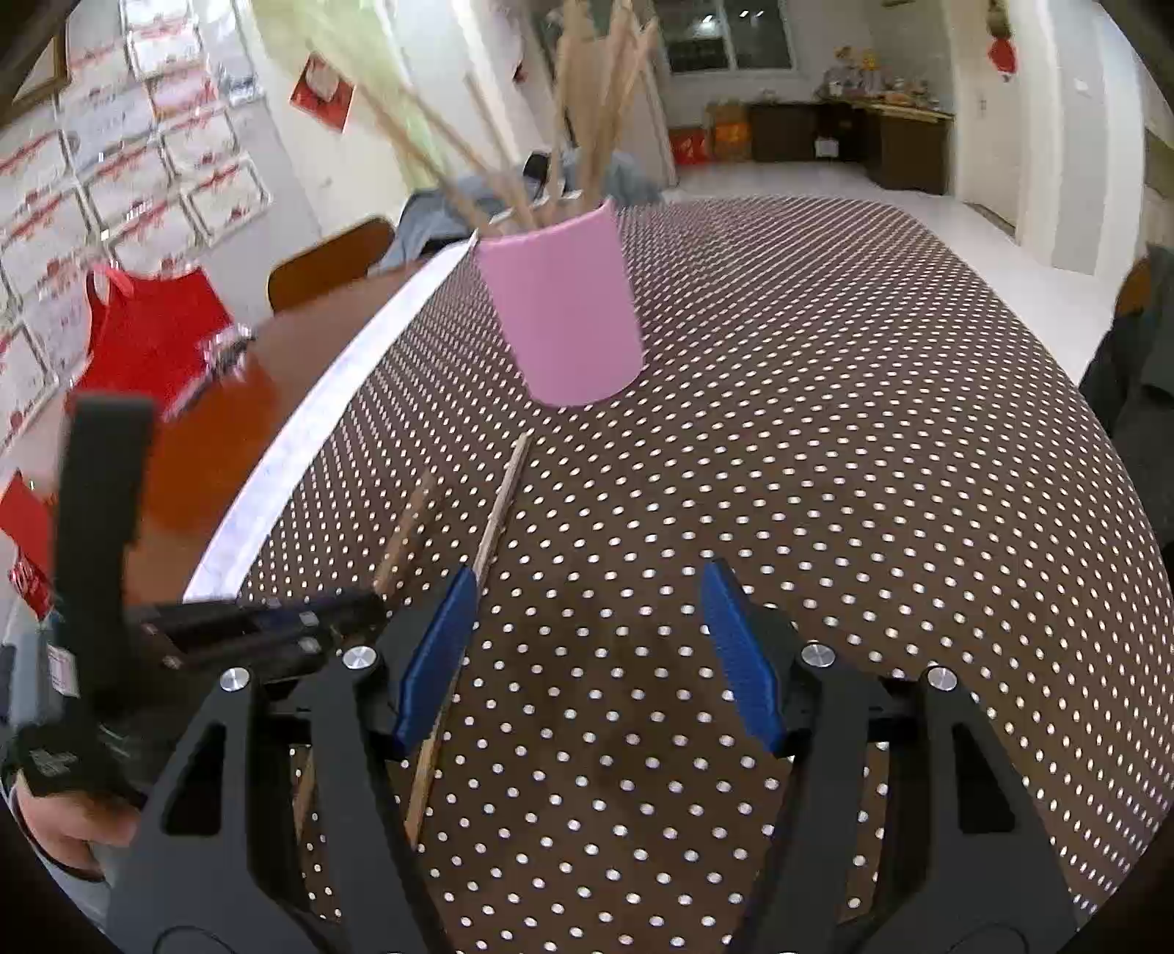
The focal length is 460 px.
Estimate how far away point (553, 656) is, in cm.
16.6
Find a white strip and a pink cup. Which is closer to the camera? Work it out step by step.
White strip: pixel (266, 492), depth ≈ 29.5 cm
Pink cup: pixel (560, 289), depth ≈ 21.2 cm
Comparison: 21.2 < 29.5
Closer to the camera: pink cup
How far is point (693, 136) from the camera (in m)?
3.377
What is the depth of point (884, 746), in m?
0.106
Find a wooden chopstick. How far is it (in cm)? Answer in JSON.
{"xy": [425, 763], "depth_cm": 13.8}
